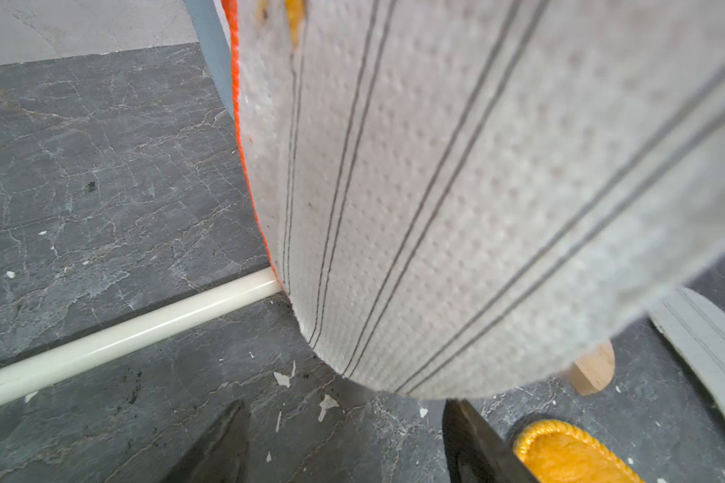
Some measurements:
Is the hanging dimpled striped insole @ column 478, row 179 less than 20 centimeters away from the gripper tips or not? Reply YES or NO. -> YES.
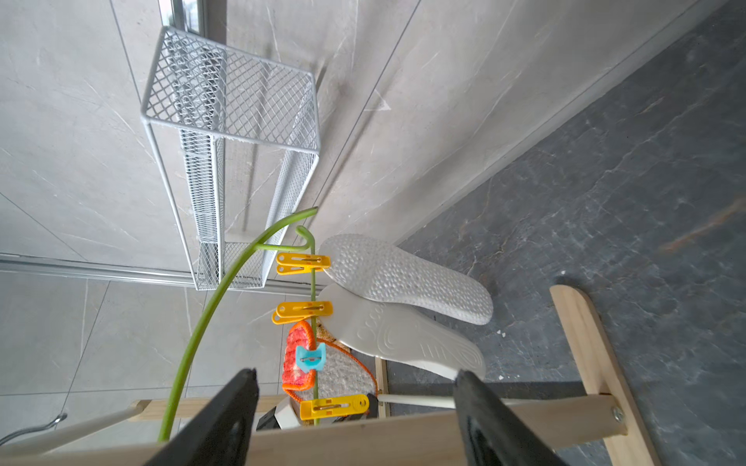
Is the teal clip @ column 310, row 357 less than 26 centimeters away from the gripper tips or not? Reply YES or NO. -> YES.
